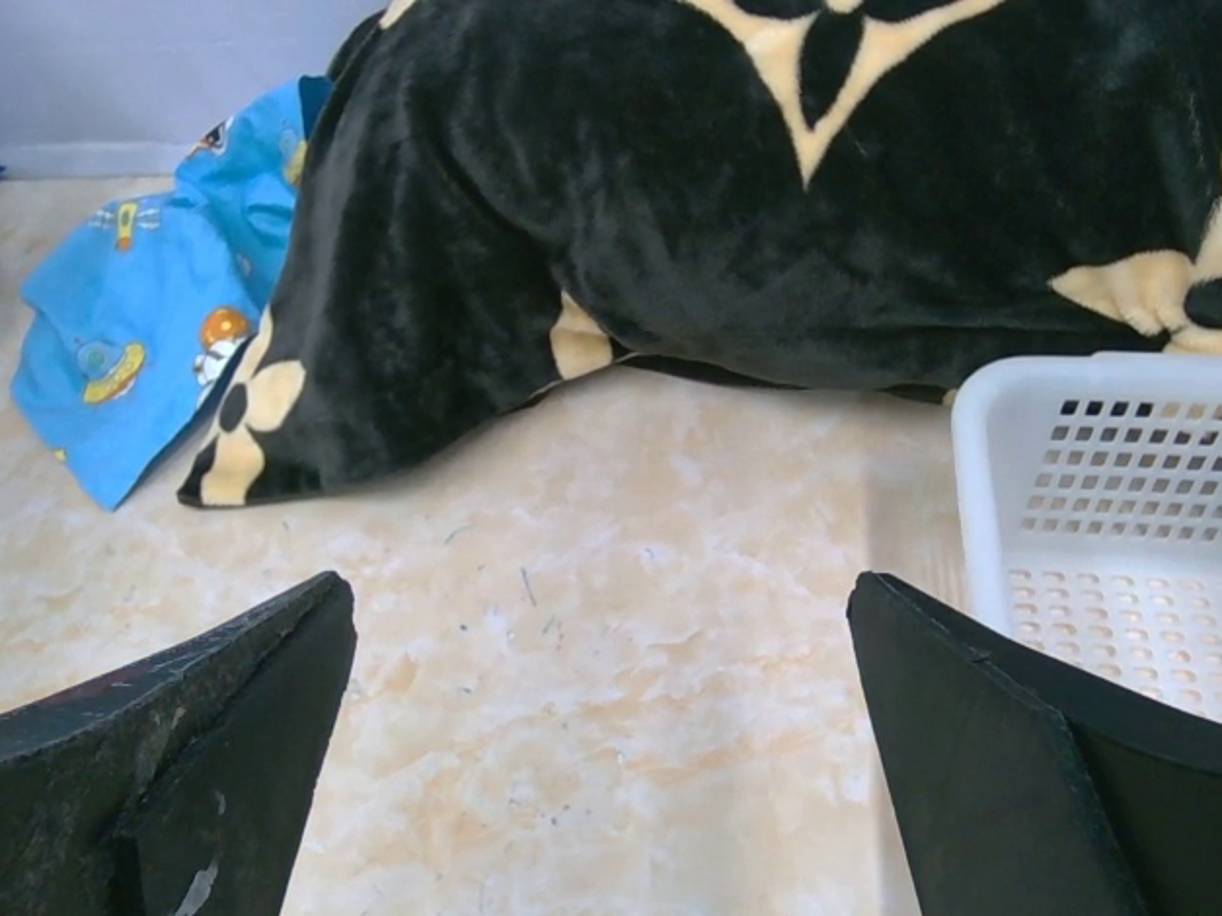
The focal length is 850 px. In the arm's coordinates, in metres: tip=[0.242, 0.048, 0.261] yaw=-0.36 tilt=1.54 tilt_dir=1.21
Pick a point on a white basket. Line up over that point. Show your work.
White basket: pixel (1209, 496)
Where the gripper would land: (681, 904)
Gap right in the image ≈ 0.251 m
Gap up in the image ≈ 0.152 m
Image right, in the arm's axes = (cos(yaw), sin(yaw)) = (cos(-0.36), sin(-0.36)) = (0.936, -0.352)
Image up, in the arm's axes = (-sin(yaw), cos(yaw)) = (0.352, 0.936)
Move = gap right × image right + gap up × image up = 0.251 × (0.936, -0.352) + 0.152 × (0.352, 0.936) = (0.288, 0.054) m
Target = tip + move = (0.242, 0.048) + (0.288, 0.054) = (0.530, 0.102) m
Length of the move = √(0.288² + 0.054²) = 0.293 m
Lined up already (within 0.02 m)? 0.293 ≥ 0.02, so no
